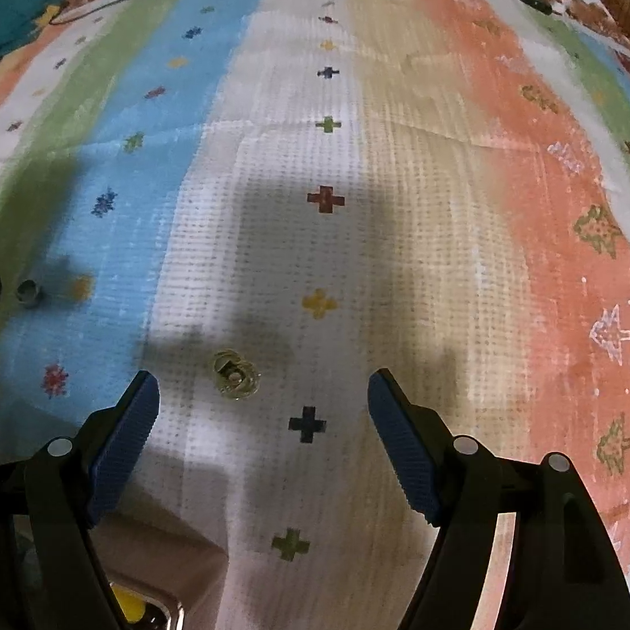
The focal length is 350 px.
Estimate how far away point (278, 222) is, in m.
0.18
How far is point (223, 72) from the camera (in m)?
0.25
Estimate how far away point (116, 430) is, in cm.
8.2
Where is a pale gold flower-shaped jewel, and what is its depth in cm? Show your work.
Position in the image: (236, 374)
Edges: (236, 353), (236, 398)
Apparent size = 398 - 353 = 45 px
True size ~ 2.1 cm
Distance from the camera = focal length * true size / apparent size = 350 * 2.1 / 45 = 16.3 cm
